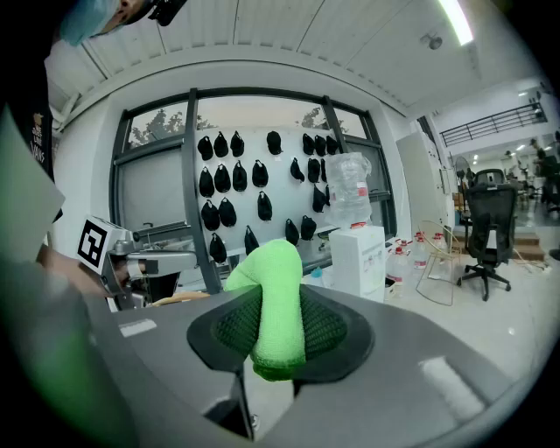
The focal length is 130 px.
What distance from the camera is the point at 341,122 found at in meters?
1.627

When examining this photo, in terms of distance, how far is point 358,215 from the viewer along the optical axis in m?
0.796

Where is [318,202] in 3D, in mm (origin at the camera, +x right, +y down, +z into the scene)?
(392, -203, 1337)

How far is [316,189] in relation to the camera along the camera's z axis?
1359 millimetres

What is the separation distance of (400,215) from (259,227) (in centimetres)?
211.4

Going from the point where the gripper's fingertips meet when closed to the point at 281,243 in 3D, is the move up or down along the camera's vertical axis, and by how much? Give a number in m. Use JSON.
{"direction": "up", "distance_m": 0.035}

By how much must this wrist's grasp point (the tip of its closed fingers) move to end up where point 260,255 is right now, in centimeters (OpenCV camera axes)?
(-1.0, -2.6, -0.1)

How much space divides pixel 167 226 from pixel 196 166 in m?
0.596

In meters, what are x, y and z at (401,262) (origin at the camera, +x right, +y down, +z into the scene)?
(1.200, 0.400, 1.027)

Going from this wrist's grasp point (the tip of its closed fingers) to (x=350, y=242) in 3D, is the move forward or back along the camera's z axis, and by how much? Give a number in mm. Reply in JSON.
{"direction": "forward", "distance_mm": 660}

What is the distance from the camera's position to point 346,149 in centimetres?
143.4

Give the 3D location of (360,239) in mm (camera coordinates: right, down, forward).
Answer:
(470, 103, 719)

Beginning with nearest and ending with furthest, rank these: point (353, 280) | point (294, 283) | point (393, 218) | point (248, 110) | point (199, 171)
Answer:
point (294, 283) → point (353, 280) → point (199, 171) → point (248, 110) → point (393, 218)

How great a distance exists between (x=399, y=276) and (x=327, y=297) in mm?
1586

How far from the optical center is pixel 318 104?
4.913 ft

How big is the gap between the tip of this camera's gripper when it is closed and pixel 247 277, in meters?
0.026

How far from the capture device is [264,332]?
0.085 metres

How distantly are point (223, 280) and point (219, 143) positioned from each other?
134.7 centimetres

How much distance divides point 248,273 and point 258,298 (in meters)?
0.026

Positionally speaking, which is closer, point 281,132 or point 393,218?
point 281,132

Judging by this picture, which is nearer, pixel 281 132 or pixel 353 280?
pixel 353 280

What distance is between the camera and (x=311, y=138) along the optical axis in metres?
1.358

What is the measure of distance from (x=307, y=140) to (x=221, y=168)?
97.4 cm

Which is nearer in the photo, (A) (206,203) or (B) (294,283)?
(B) (294,283)

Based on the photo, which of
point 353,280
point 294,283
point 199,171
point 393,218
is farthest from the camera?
point 393,218

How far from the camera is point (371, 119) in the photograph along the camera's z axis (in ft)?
5.501

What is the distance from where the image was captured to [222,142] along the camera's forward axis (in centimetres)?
109.9
